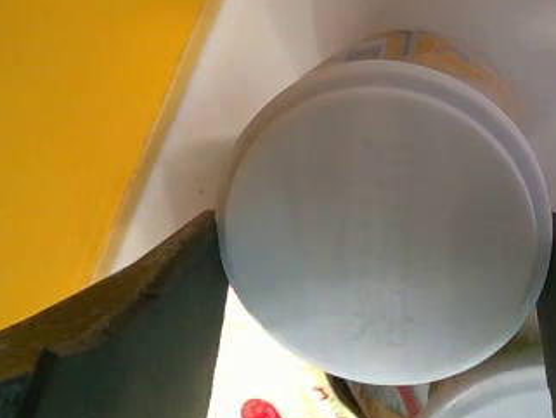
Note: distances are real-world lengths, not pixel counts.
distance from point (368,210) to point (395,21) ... 99 millimeters
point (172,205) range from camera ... 256 millimeters
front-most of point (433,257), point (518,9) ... point (433,257)
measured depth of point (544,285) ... 130 millimeters
